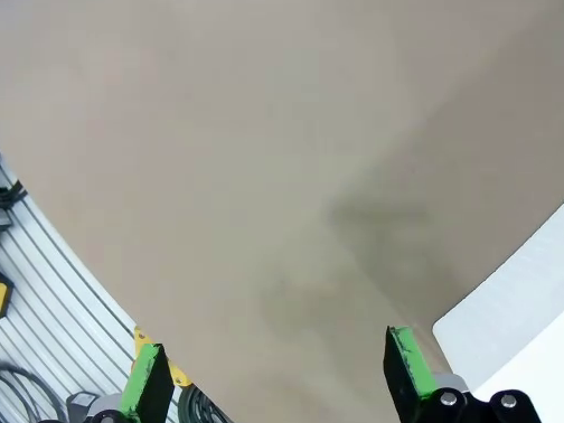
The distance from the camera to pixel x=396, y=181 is 0.351 m.
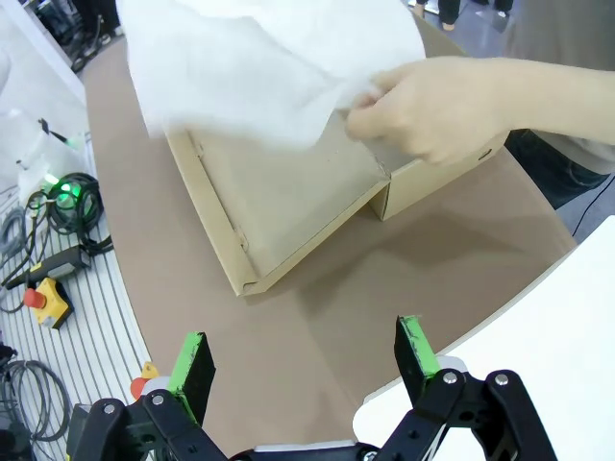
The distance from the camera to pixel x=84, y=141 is 0.773 m.
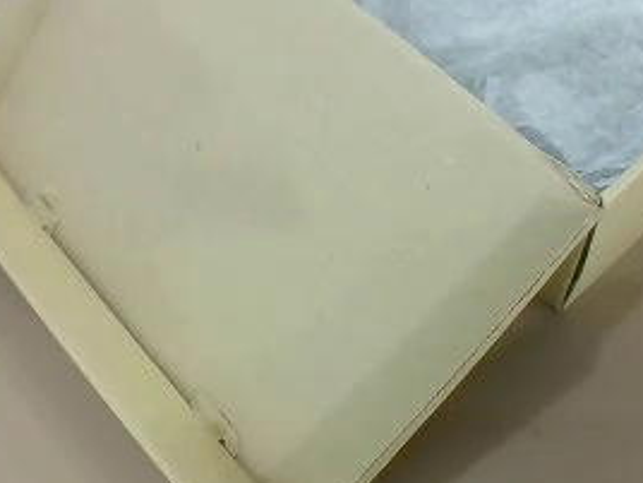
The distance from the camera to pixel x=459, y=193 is 0.363 m.
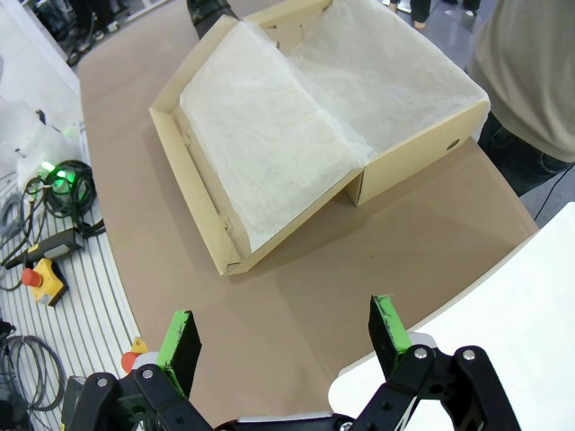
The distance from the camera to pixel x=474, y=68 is 0.551 m.
